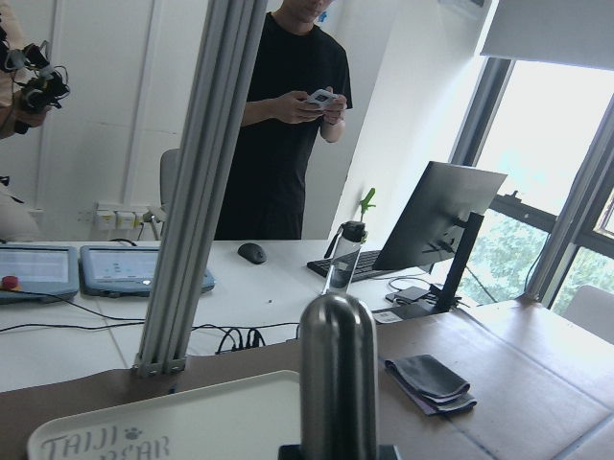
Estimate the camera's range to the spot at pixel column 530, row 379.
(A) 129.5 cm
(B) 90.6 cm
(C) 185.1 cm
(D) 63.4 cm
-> B
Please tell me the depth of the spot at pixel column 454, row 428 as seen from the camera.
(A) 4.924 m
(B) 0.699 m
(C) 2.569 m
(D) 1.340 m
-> B
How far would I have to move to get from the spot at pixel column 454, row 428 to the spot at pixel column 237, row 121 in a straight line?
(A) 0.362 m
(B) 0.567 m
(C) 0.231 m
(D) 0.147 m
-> B
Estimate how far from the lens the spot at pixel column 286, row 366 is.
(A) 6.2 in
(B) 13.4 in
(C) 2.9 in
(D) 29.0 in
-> D
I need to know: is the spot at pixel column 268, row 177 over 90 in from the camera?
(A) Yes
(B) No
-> B
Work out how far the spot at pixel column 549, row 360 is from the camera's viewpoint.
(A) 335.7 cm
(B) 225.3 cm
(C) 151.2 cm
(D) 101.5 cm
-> D
